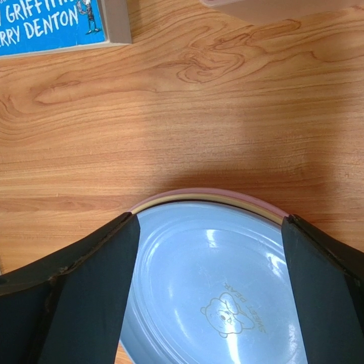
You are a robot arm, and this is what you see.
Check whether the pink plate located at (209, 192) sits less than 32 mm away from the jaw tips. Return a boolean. false
